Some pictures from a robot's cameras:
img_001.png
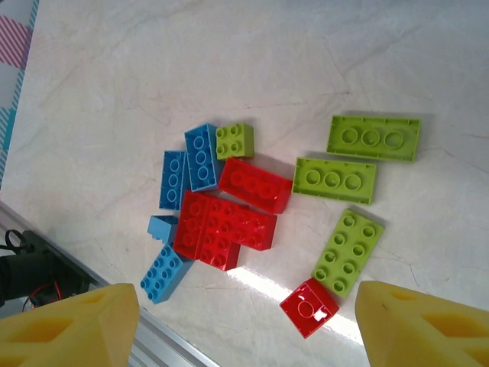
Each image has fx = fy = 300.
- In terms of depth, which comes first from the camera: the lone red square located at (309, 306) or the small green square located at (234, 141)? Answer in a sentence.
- Checking the lone red square located at (309, 306) against the small green square located at (234, 141), the one with less depth is the lone red square.
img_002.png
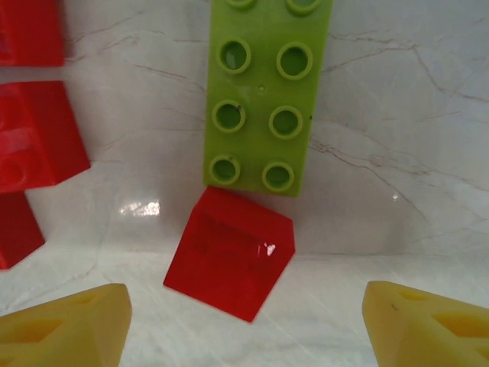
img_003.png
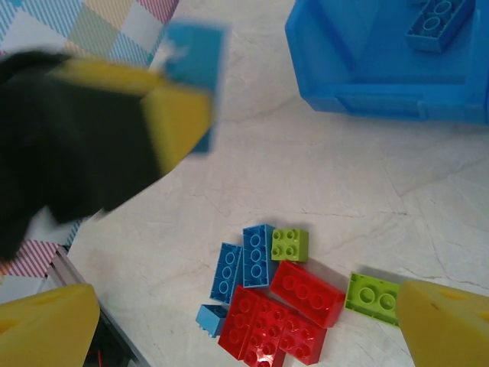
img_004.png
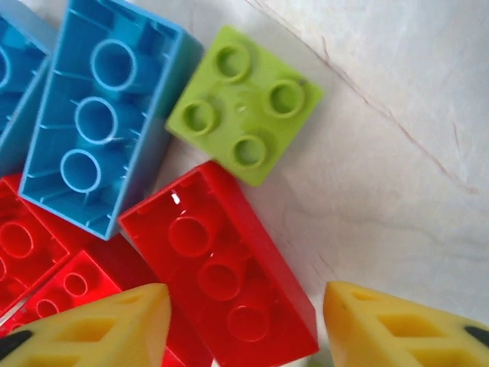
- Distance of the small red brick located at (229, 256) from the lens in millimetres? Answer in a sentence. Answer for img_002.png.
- Measured from the camera, the small red brick located at (229, 256) is 89mm away.
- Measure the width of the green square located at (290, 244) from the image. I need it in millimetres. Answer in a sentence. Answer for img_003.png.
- The green square located at (290, 244) has a width of 37mm.
